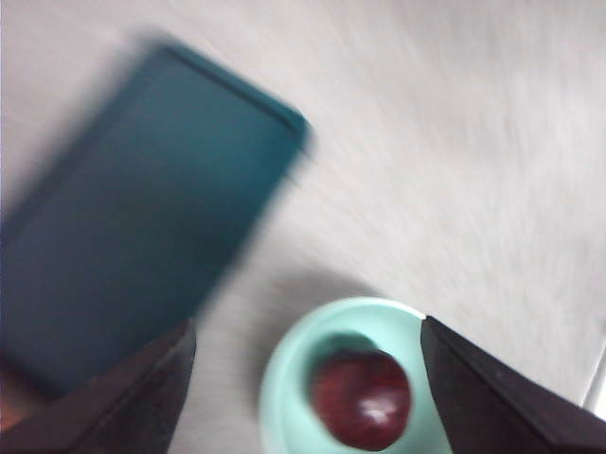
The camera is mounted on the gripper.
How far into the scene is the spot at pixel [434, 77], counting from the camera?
14.2 inches.
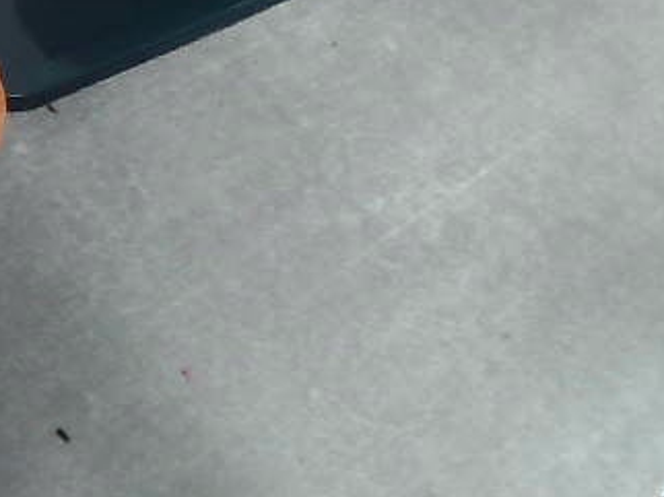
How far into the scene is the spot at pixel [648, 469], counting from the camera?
13.8 inches.
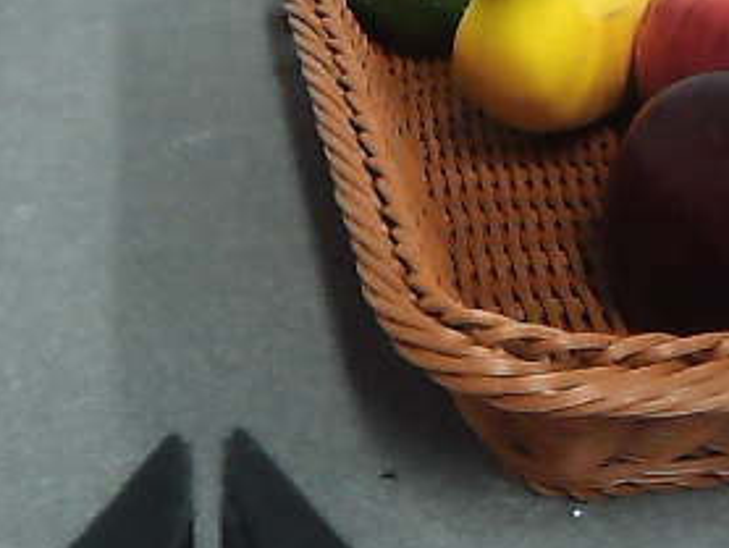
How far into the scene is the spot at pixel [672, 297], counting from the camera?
11.5 inches.
